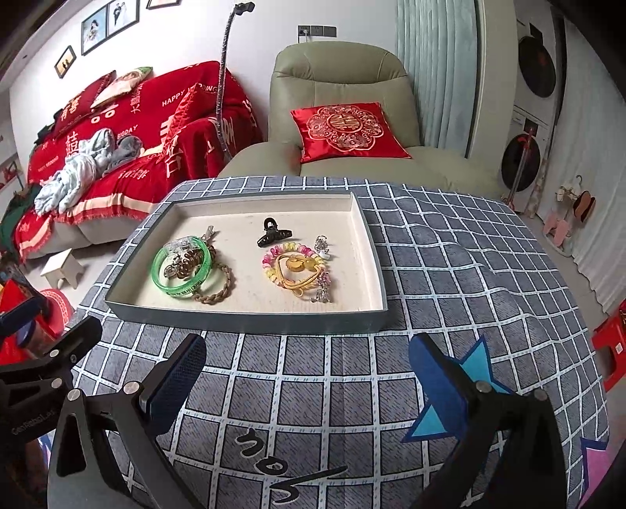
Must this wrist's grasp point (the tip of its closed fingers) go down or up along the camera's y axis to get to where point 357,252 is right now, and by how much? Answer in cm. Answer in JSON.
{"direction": "up", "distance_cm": 5.5}

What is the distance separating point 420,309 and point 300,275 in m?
0.133

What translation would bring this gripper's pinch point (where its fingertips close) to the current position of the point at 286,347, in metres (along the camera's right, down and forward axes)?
(-0.019, 0.034, 0.075)

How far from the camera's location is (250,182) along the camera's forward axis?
0.450 metres

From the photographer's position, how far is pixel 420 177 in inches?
26.43

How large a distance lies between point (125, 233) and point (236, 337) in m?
1.212

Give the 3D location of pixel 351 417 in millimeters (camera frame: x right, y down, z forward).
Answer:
(35, 115, 157)

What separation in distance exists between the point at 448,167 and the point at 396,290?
757mm

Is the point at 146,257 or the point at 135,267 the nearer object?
the point at 135,267

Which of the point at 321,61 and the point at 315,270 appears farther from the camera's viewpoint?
the point at 321,61

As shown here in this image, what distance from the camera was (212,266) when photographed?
0.271m

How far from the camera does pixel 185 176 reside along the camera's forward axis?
0.809 meters

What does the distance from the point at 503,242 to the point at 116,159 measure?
1.741 meters

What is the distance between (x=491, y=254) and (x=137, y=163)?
146.0 cm

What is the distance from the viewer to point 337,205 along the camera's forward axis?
1.149 feet

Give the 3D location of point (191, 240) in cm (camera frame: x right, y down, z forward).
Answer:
(-13.8, -3.2, 26.5)

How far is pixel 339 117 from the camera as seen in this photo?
83.9 cm

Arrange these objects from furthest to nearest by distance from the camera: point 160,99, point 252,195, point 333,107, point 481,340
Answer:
point 160,99
point 333,107
point 252,195
point 481,340

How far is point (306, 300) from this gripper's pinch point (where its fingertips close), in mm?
108

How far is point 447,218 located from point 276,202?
0.278 meters

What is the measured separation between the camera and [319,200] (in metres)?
0.348

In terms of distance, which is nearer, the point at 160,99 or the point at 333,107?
the point at 333,107

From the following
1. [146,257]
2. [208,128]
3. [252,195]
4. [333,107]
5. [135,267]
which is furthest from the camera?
[333,107]

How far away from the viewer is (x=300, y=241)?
0.304 metres

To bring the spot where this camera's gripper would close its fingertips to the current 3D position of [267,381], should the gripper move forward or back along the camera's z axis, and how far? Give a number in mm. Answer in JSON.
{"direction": "forward", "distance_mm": 52}

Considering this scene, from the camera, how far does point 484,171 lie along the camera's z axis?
2.268 feet

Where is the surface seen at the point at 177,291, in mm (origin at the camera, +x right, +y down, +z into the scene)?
(-137, 25, 229)
